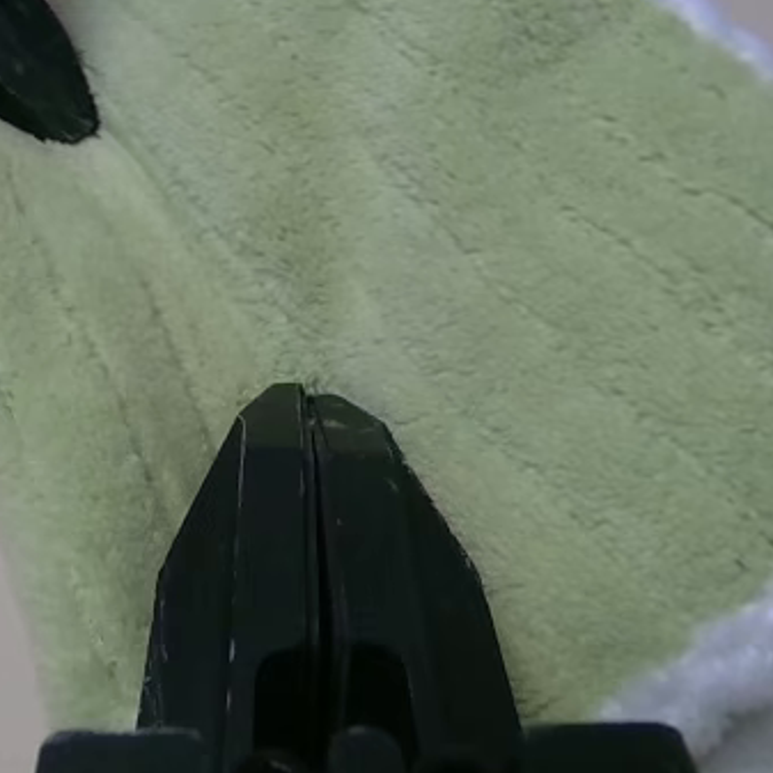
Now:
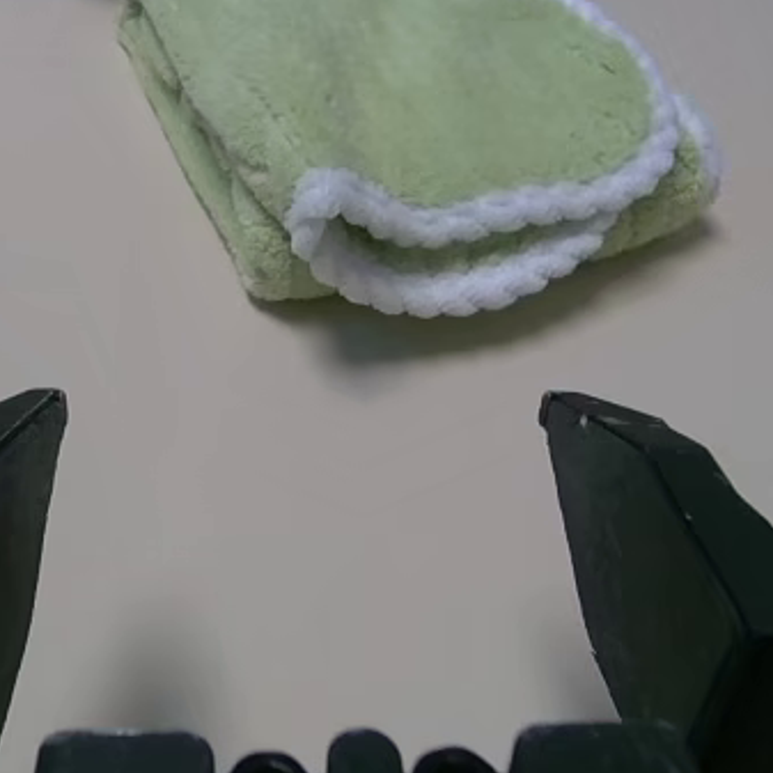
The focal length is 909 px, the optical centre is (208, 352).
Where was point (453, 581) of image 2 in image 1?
out of view
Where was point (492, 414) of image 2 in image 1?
out of view
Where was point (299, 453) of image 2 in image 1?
out of view
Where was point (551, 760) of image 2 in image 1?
on the gripper
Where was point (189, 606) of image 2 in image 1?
out of view
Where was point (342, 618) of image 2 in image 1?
out of view
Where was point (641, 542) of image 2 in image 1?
on the gripper
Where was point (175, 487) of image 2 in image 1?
out of view
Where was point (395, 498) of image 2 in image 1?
out of view
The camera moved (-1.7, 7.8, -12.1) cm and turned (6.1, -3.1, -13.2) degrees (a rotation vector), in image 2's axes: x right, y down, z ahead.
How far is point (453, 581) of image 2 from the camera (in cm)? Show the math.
Match in image 1: out of view, so can't triangulate
Depth by eye ~ 21.3 cm
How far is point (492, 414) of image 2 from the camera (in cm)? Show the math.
Match in image 1: out of view, so can't triangulate
Depth by eye ~ 24.5 cm
